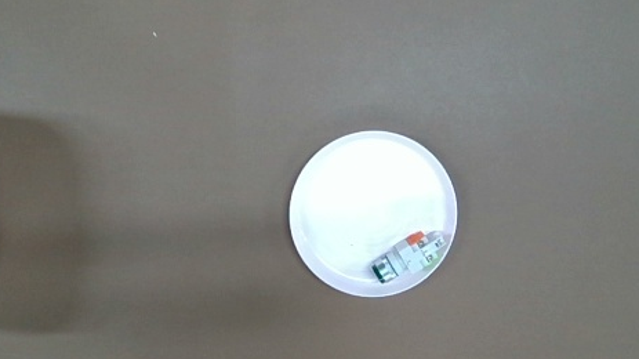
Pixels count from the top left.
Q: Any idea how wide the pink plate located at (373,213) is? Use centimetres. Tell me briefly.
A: The pink plate located at (373,213) measures 18.7 cm across.
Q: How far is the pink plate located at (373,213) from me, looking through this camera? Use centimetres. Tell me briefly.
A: Along the camera's viewing axis, the pink plate located at (373,213) is 60.3 cm out.
